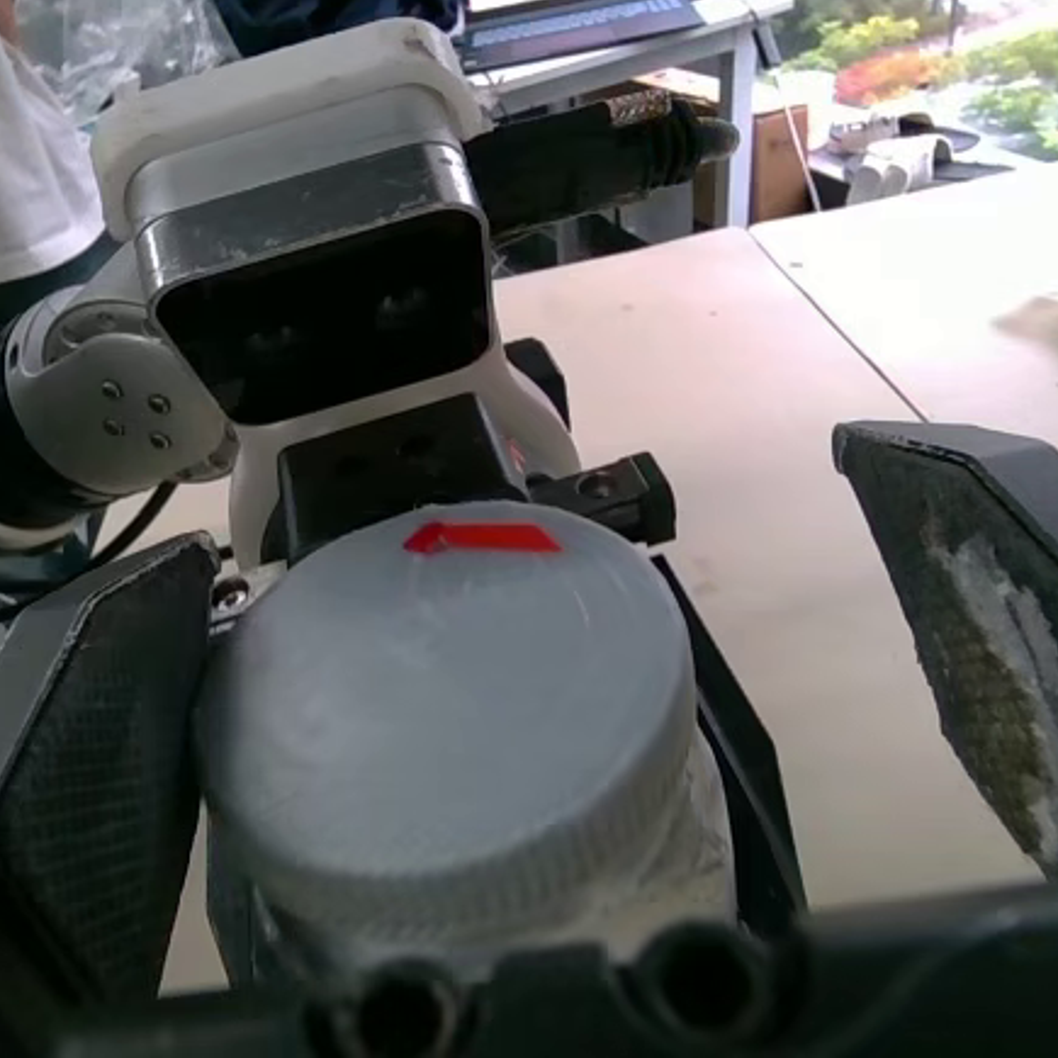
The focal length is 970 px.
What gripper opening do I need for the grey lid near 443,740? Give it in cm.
4.6cm
